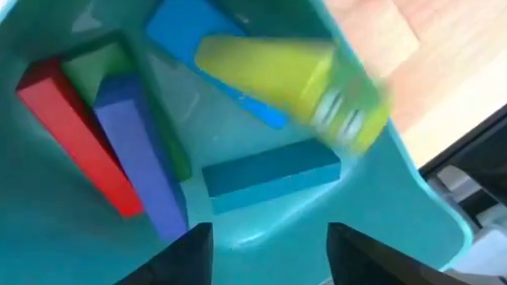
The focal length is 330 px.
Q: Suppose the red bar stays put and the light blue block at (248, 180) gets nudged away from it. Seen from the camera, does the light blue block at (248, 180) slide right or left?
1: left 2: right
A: 2
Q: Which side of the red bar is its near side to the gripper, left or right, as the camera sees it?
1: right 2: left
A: 1
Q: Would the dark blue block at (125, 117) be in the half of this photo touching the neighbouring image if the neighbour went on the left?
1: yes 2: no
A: 1
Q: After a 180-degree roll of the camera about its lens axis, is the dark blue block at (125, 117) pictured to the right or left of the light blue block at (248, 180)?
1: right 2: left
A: 1
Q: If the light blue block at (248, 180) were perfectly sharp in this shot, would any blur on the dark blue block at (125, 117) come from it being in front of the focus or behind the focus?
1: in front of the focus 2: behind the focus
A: 1
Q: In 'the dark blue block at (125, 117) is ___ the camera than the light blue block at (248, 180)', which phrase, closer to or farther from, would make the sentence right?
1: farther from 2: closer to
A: 2
